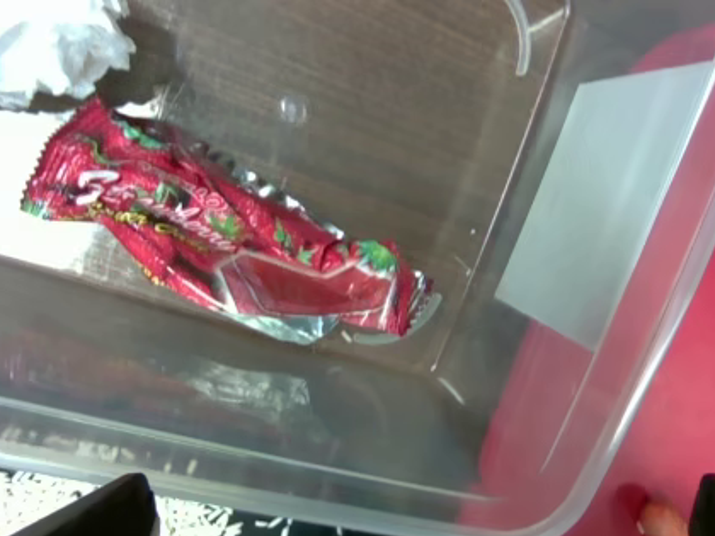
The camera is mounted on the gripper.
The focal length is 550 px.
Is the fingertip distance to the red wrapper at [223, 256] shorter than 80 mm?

No

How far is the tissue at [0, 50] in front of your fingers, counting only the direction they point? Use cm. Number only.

8.8

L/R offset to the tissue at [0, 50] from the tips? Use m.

left: 0.112

